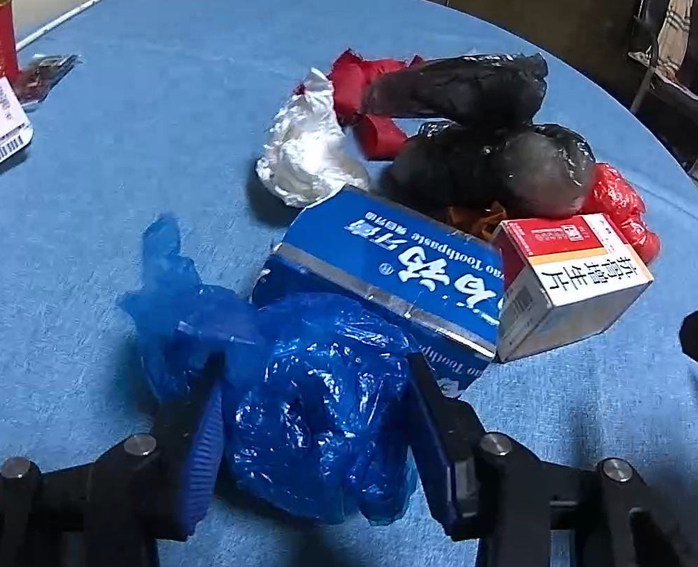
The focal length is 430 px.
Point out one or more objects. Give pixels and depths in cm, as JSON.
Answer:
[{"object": "red-and-white medicine box", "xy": [571, 279], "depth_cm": 16.9}, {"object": "red bag", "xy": [620, 202], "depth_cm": 21.2}, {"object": "crumpled blue plastic bag", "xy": [314, 418], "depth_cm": 10.5}, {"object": "blue tablecloth", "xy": [147, 112], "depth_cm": 27.5}, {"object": "white wad", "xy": [307, 154], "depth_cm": 21.3}, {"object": "blue toothpaste box", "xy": [383, 279], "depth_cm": 16.1}]

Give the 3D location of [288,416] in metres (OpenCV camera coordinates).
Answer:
(-0.015, 0.034, 0.106)

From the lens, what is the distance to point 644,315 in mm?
231

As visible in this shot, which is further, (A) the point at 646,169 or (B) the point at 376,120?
(A) the point at 646,169

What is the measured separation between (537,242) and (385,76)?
10.7 cm

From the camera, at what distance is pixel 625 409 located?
0.188 m

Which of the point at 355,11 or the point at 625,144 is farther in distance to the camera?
the point at 355,11

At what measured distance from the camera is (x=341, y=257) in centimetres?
16.4

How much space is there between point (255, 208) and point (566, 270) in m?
0.163

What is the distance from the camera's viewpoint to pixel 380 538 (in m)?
0.139

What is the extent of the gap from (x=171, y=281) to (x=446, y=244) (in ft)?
0.370

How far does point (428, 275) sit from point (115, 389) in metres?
0.135

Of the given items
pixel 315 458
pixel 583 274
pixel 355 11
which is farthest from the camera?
pixel 355 11

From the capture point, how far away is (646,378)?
0.662 ft

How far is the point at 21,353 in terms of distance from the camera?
0.150m

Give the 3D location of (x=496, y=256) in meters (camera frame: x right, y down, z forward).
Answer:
(0.065, -0.011, 0.181)

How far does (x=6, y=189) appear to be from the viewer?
20.6 cm

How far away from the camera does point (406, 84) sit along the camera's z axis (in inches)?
7.39
